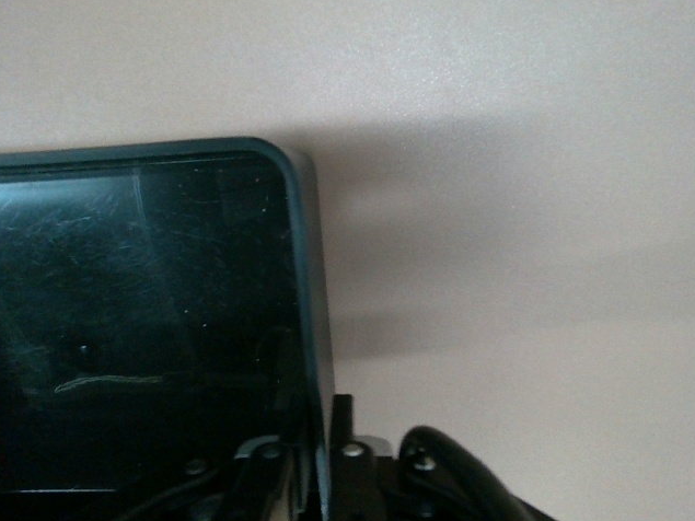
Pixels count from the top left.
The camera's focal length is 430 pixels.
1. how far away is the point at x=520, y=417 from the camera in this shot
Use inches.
9.9 inches
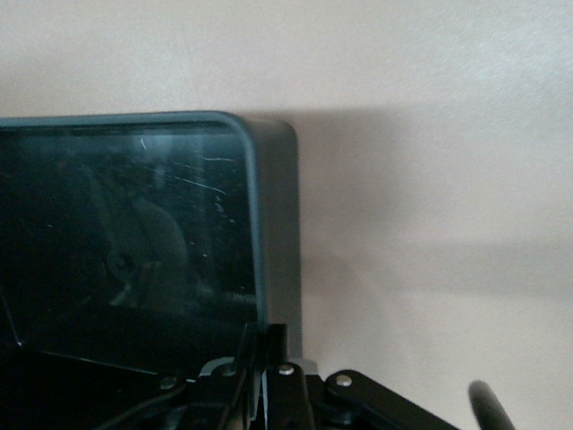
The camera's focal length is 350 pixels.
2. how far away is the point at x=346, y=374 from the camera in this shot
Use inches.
4.4 inches
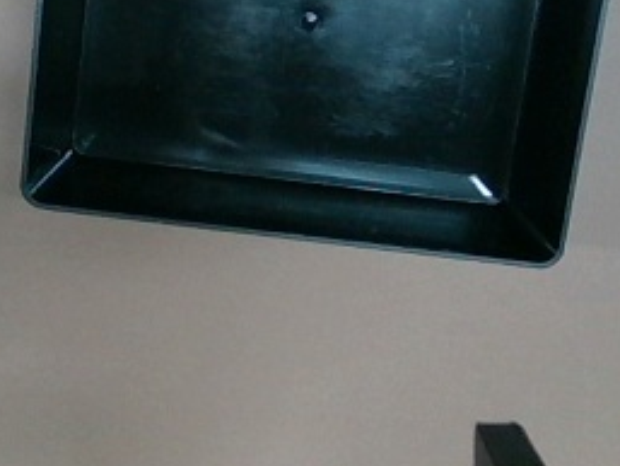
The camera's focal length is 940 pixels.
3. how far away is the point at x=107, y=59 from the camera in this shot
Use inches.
24.1 inches
